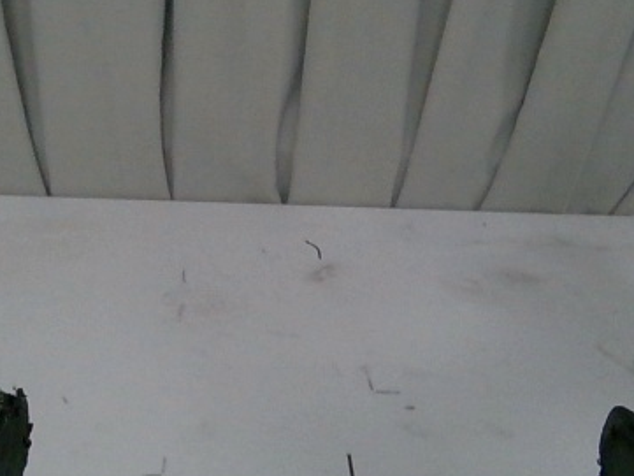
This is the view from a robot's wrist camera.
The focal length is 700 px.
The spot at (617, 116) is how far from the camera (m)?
It's about 0.671 metres away.
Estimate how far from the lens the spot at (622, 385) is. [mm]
522 millimetres or so.
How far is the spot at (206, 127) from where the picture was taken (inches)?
It's 25.4 inches away.
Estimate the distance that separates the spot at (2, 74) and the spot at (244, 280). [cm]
It comes to 28.0 centimetres.
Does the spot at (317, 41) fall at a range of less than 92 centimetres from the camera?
yes
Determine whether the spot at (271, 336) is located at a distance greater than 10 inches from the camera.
yes
